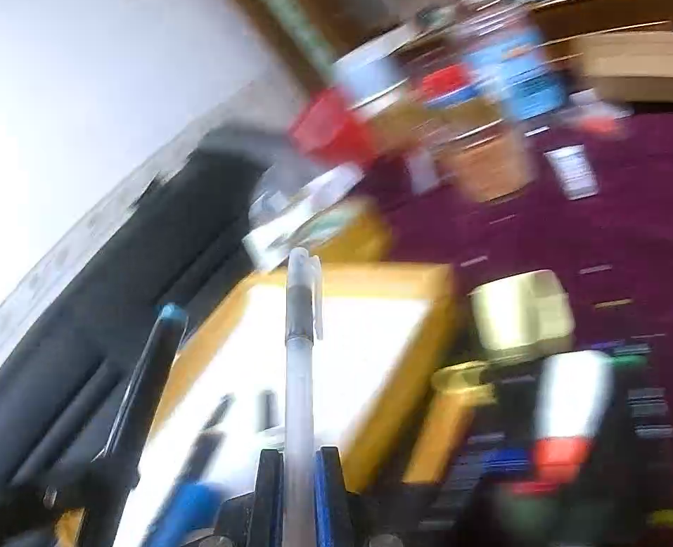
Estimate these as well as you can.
Tell me: the spot at (132, 410) or the spot at (2, 358), which is nearer the camera?
the spot at (132, 410)
Judging by depth only, is the spot at (144, 400) nearer to the viewer than the spot at (60, 278)?
yes
Where along the depth axis is the spot at (112, 261), counting from the camera?
120.4 cm
i need the depth for the spot at (72, 287)
116.7 cm
Distance of the spot at (72, 287) relative to the spot at (60, 278)?
9.8 cm
Depth reading at the spot at (105, 482)?
12.9 cm
